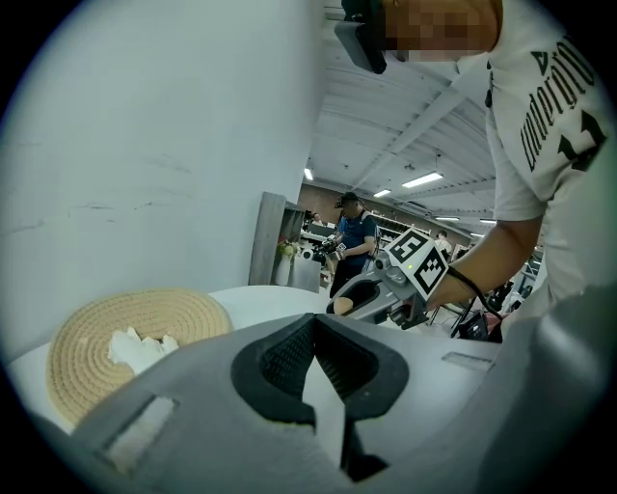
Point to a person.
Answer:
[354, 241]

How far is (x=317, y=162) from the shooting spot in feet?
12.959

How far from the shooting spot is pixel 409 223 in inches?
174.07

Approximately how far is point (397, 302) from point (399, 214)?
5.225 m

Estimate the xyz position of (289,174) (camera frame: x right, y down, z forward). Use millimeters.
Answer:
(-167, -593, 1145)

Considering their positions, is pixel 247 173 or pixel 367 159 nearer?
pixel 247 173

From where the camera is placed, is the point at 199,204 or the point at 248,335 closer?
the point at 248,335

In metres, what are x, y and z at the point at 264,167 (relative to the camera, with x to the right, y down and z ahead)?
(-0.236, -0.407, 0.696)

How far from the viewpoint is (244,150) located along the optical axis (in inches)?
18.99

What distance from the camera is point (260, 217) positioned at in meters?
0.787

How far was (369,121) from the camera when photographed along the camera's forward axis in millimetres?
1807

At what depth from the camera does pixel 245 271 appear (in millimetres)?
801

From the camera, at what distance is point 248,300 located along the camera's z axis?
0.328 meters

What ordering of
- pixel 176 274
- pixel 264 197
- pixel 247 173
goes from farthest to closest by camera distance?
1. pixel 264 197
2. pixel 247 173
3. pixel 176 274

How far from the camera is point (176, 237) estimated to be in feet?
1.005

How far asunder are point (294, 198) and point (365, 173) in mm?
3182

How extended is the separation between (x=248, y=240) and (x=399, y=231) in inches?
200.14

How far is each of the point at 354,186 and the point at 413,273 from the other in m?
5.041
